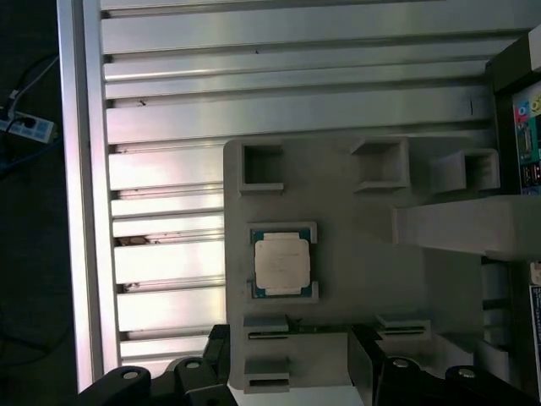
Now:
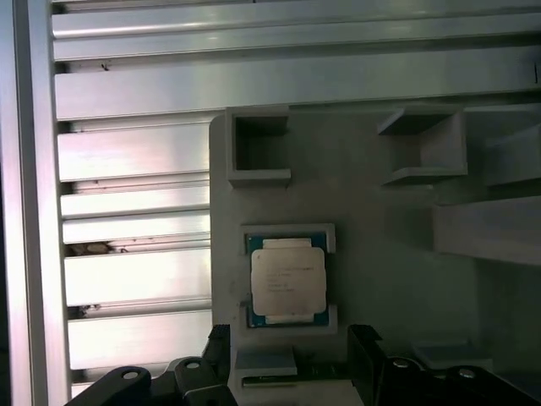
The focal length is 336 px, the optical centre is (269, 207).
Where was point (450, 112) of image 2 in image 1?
[398, 142]
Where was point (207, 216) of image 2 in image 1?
[222, 216]
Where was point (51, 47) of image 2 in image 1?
[104, 88]
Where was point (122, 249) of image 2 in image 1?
[156, 241]
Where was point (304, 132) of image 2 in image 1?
[294, 153]
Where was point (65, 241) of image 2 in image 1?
[114, 235]
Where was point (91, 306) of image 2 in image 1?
[133, 284]
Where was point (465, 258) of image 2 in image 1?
[416, 247]
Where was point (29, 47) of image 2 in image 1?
[86, 88]
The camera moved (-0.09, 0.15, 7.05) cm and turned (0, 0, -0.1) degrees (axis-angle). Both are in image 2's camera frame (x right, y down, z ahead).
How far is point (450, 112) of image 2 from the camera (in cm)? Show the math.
Same point in image 1: (398, 142)
Lens distortion: small
With the camera's turn undone = (398, 142) rotated by (0, 0, 0.1) degrees = (398, 142)
Parallax in x = 398 - 450 = -52 px
Pixels from centre = 398 - 269 = 129 px
Depth = (focal length · move right - pixels from centre · move ahead) / parallax = (336 · (-0.09) - 129 · 7.05) / (-52) = (-30.24 - 909.45) / (-52) = -939.69 / (-52) = 18.1 cm
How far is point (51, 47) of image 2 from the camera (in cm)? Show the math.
Same point in image 1: (104, 88)
Lens distortion: small
With the camera's turn undone = (104, 88) rotated by (0, 0, 0.1) degrees = (104, 88)
Parallax in x = 104 - 51 = 53 px
Pixels from centre = 104 - 269 = -165 px
Depth = (focal length · move right - pixels from centre · move ahead) / parallax = (336 · (-0.09) - (-165) · 7.05) / 53 = (-30.24 - (-1163.25)) / 53 = 1133.01 / 53 = 21.4 cm
